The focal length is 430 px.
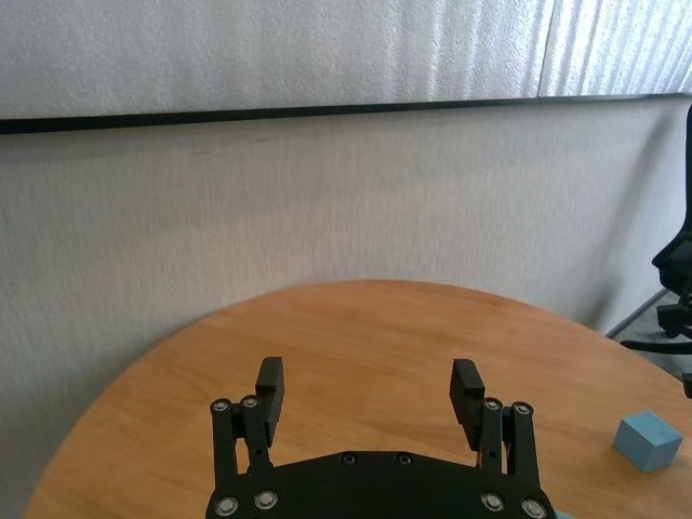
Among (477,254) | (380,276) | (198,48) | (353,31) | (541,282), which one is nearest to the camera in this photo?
(198,48)

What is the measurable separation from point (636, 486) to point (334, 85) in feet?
1.652

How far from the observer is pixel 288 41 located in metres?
0.475

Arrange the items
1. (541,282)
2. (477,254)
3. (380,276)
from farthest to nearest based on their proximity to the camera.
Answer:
(541,282)
(477,254)
(380,276)

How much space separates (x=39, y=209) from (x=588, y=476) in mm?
532

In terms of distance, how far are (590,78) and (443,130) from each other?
0.478 meters

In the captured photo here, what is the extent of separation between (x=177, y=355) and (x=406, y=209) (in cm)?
43.6

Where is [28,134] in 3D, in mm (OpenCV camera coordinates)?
(-277, -115, 373)

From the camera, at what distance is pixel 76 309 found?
1.470 ft

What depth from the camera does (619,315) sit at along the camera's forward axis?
1836 millimetres

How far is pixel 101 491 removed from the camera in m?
0.315

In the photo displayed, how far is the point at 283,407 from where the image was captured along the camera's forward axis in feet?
1.306

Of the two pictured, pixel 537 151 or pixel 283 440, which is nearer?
pixel 283 440

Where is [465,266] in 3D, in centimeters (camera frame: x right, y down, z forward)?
(26.7, 0.6, 91.0)

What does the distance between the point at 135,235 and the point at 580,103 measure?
3.300 feet

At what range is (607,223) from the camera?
1367 mm

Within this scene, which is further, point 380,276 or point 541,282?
point 541,282

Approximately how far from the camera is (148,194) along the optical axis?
45.6 cm

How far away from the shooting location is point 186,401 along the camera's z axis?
0.403 m

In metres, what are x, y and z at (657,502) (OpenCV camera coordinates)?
(0.234, 0.176, 0.311)

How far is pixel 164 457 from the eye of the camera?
0.343m

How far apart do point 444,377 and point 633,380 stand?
0.196 metres

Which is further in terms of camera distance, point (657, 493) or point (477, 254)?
point (477, 254)
